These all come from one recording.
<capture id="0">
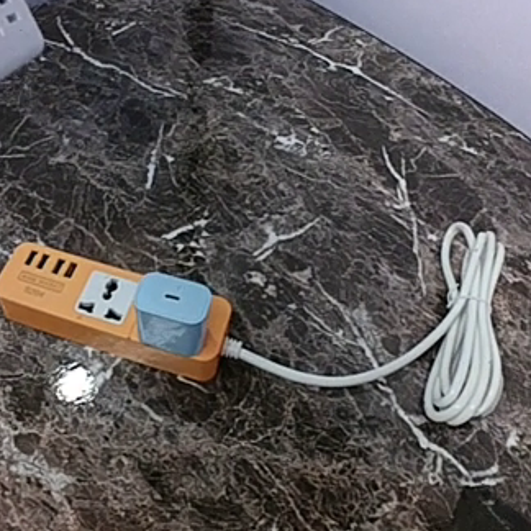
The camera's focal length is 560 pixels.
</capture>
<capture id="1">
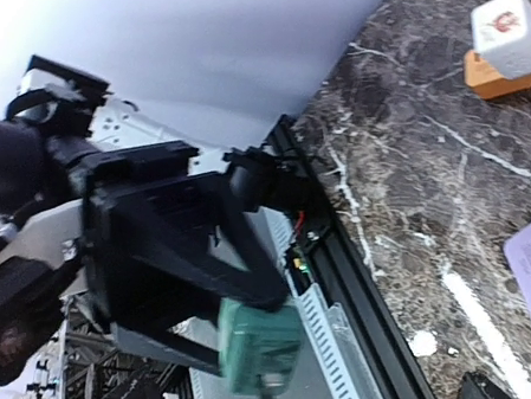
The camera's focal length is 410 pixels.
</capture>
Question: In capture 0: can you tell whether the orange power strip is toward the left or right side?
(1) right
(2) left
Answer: (2)

